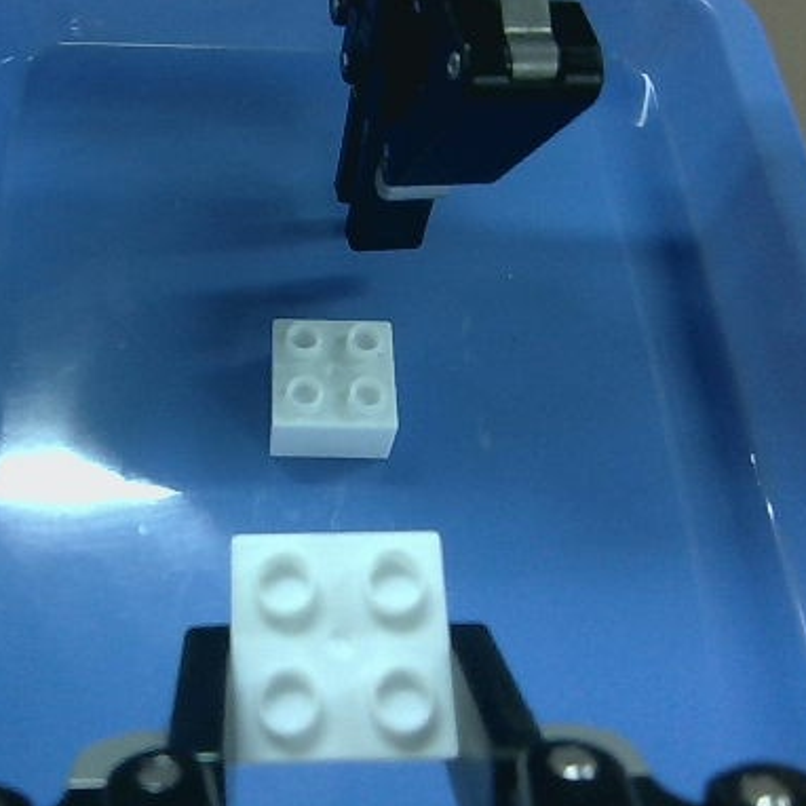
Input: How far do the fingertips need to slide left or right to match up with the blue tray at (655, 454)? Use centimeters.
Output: 9.3 cm right
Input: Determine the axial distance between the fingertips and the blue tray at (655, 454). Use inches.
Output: about 4.2 in
